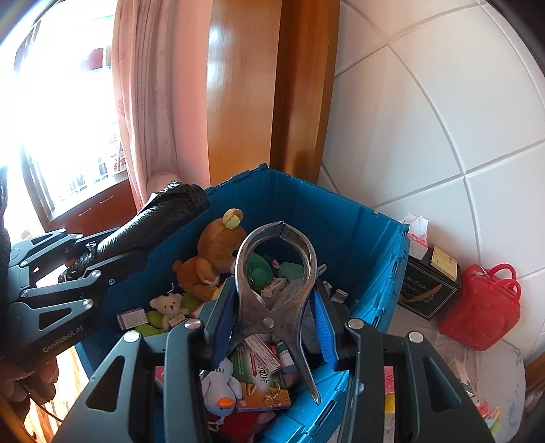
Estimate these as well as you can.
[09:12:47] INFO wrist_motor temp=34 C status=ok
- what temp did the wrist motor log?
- 34 c
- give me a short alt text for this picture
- robot grippers around a blue bin filled with toys and assorted items.
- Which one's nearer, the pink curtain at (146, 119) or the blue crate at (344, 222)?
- That's the blue crate.
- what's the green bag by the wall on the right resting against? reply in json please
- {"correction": "the bag by the wall isn't green, it's red", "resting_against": "the white panelled wall"}
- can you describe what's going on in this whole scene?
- a big open bin full of soft toys and other odds and ends sits in a room by a bright window, with a curtain and wood panelling behind it. black robot gripper parts reach in from the left and the bottom, and the left one is holding something dark. off to the right there's a bag and some boxes next to a pale panelled wall.
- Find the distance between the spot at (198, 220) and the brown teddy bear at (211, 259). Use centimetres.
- That's roughly 9.4 cm.
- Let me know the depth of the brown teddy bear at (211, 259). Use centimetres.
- Depth: 38.0 cm.
